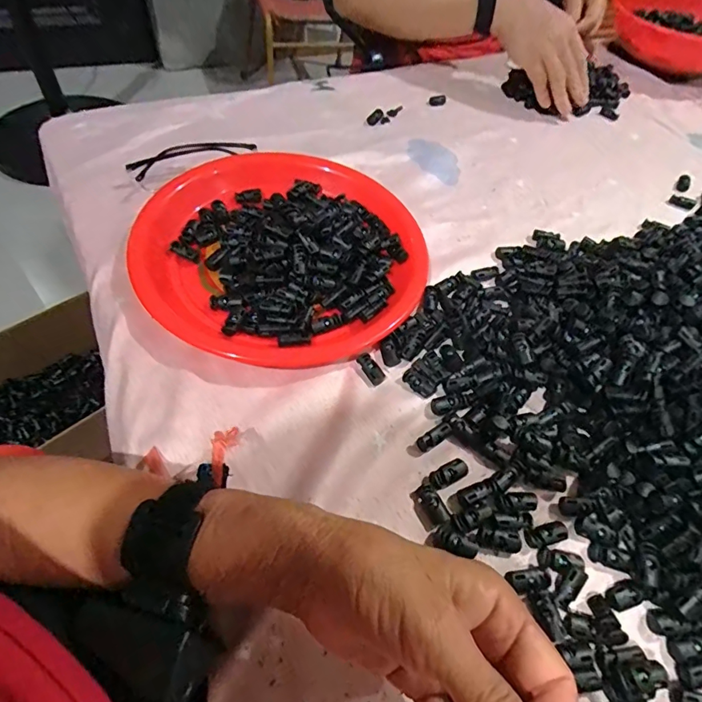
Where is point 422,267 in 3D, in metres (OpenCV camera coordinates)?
(0.065, -0.076, 0.418)

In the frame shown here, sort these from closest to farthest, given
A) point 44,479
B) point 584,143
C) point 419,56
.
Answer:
point 44,479 < point 584,143 < point 419,56

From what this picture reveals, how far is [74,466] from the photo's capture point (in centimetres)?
25.7

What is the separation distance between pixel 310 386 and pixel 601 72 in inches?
27.40

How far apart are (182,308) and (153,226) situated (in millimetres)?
89

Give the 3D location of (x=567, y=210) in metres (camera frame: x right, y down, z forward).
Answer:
(0.248, -0.162, 0.529)

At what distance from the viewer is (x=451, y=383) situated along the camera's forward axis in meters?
0.37

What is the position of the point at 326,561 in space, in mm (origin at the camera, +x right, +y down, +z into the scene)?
(-11, 94, 204)

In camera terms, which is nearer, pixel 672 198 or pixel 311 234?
pixel 311 234

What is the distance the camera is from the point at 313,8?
1423mm

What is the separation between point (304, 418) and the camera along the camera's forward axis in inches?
13.44

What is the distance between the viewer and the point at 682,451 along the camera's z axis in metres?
0.32

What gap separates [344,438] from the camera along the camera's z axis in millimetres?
326

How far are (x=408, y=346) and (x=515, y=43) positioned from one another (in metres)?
0.47

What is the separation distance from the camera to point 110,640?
228 millimetres

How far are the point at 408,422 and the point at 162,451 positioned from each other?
0.586 feet

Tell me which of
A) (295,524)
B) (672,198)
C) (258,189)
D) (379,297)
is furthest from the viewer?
(672,198)

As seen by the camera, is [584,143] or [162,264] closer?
[162,264]

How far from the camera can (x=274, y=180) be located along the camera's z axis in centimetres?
47.4

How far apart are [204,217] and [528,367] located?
1.054ft

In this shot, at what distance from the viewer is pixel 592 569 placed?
11.97 inches

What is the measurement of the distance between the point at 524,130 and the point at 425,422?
1.589ft

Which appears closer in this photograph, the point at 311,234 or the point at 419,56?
the point at 311,234
